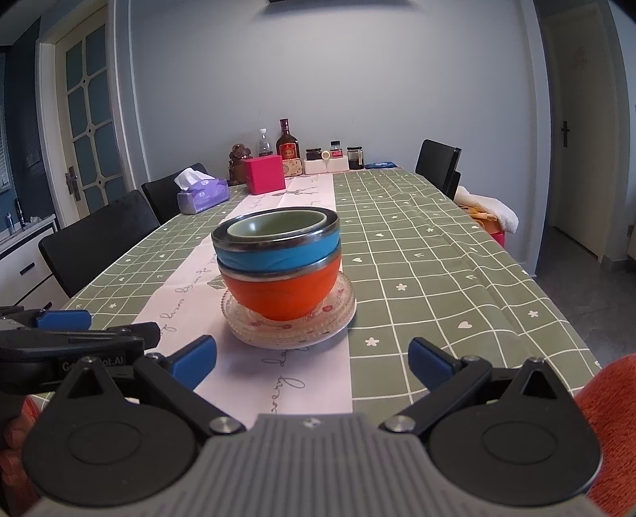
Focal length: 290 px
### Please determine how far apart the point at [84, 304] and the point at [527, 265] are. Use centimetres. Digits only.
199.2

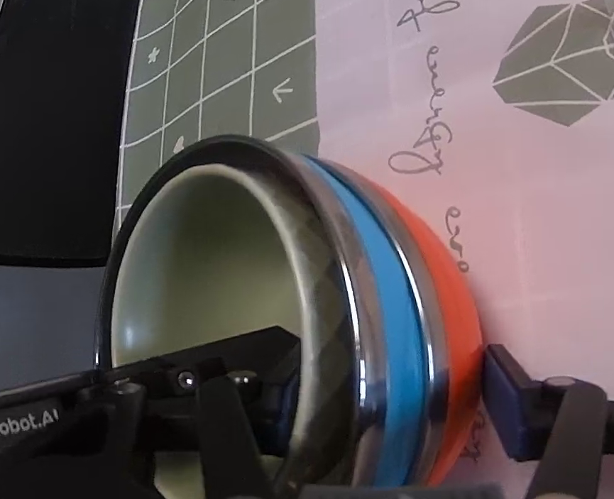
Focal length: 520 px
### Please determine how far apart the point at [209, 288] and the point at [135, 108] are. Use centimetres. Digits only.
28.4

